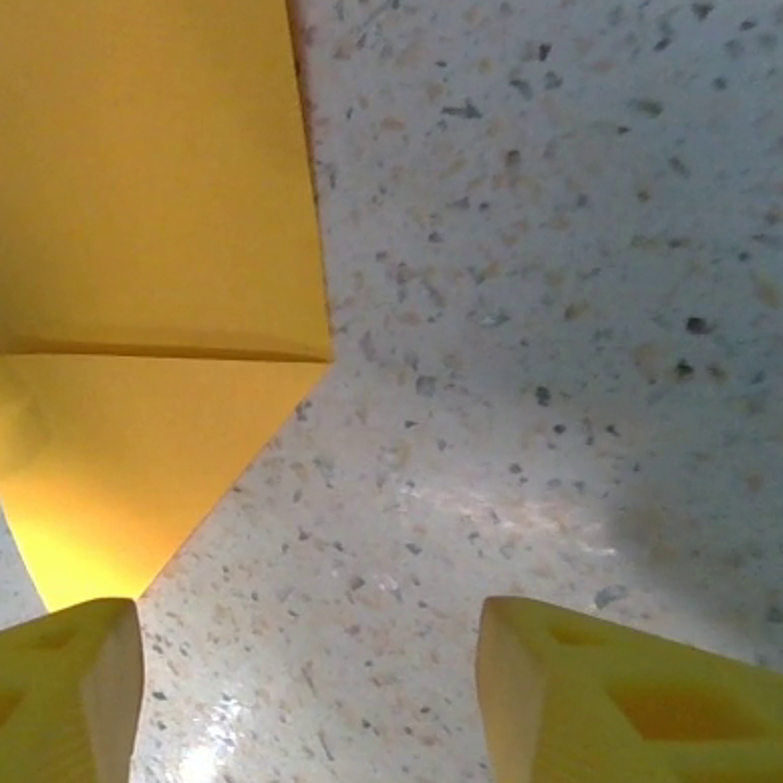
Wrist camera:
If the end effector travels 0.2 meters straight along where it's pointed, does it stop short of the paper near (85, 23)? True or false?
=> False.
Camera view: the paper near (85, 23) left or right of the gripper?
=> Going by the photo, left.
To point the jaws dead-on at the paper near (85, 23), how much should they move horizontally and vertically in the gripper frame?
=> The gripper should go 0.040 meters to the left and 0.062 meters up.
